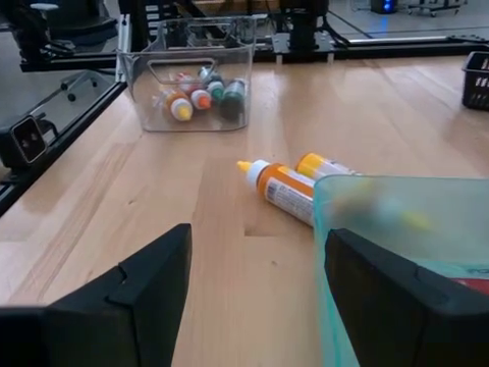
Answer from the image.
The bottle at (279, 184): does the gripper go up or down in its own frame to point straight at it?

Down

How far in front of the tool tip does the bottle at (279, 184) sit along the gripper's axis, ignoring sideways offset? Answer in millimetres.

Around 176 millimetres

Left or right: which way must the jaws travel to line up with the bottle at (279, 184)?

Right

